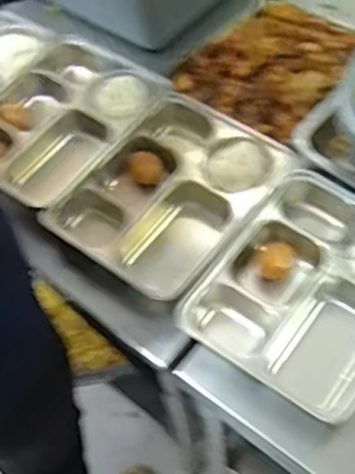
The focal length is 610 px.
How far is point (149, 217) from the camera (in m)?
0.798
